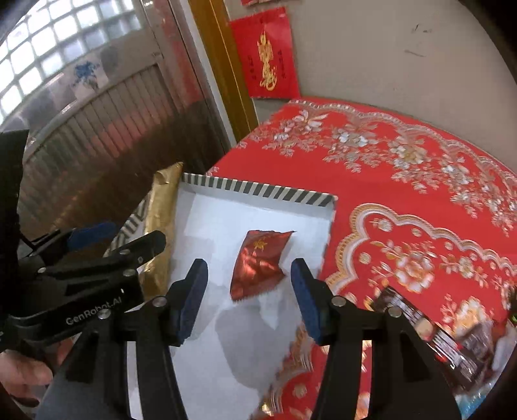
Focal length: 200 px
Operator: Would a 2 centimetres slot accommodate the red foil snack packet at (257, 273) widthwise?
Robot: No
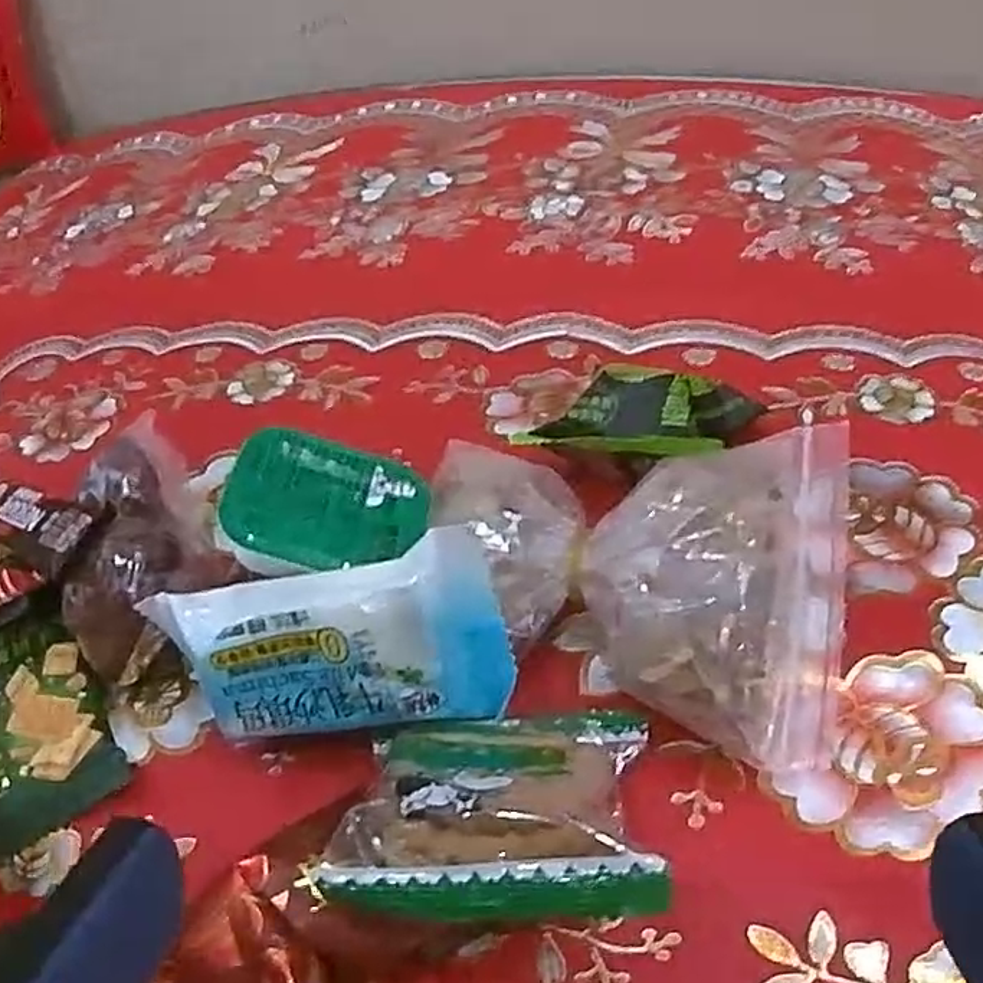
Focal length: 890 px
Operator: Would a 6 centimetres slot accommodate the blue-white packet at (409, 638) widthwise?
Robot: Yes
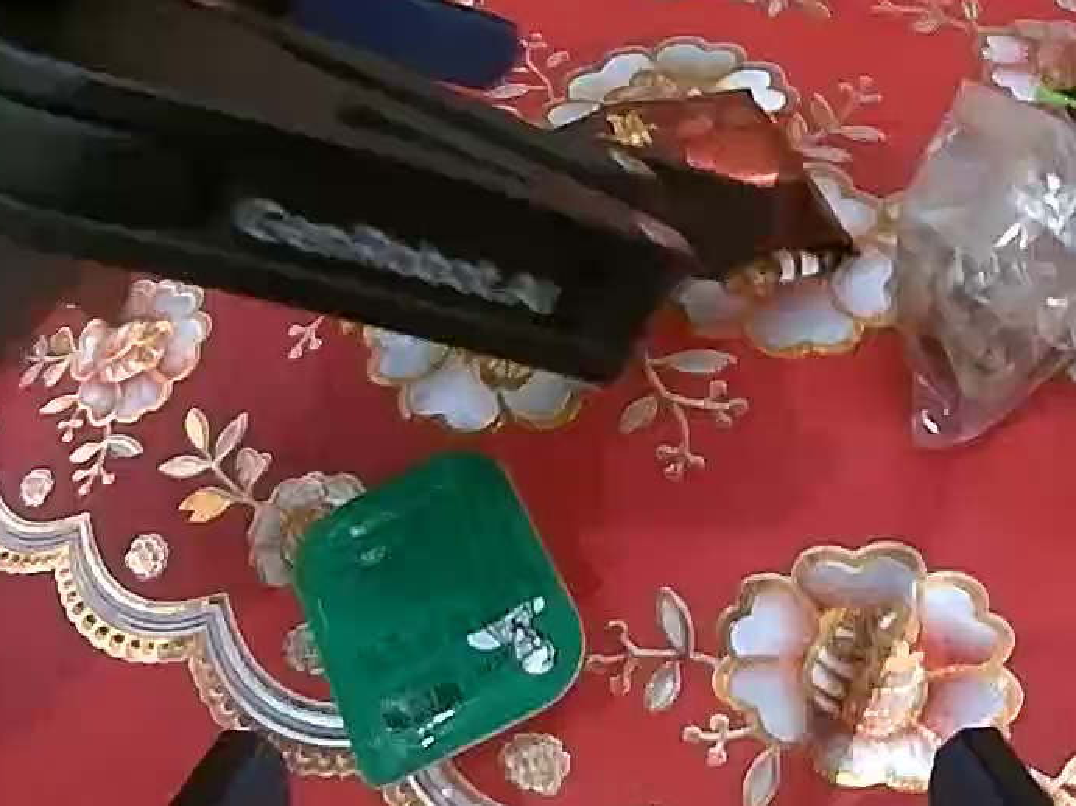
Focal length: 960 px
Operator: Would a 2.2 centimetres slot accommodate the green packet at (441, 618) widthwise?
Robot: No
